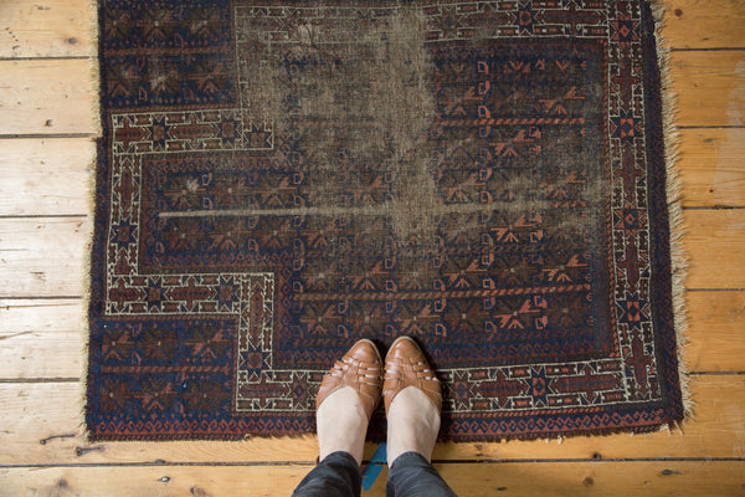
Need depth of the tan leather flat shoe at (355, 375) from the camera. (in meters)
0.748 meters from the camera.
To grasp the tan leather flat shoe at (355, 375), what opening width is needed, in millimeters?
Around 87 millimeters across.
